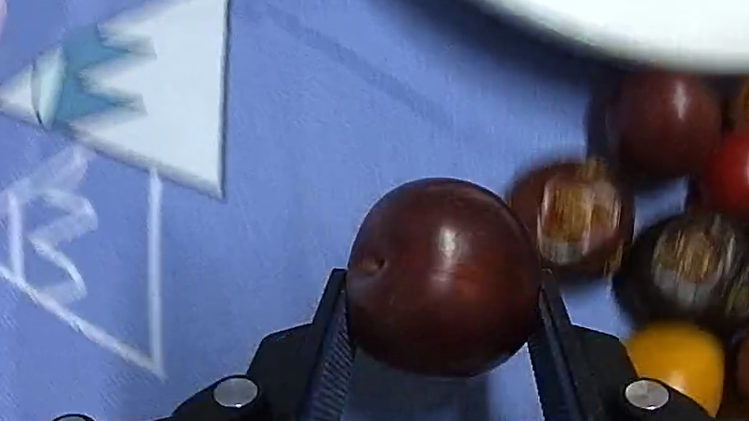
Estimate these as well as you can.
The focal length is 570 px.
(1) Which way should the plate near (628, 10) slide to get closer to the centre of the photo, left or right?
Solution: left
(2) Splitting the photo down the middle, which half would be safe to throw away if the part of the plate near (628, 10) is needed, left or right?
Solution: left
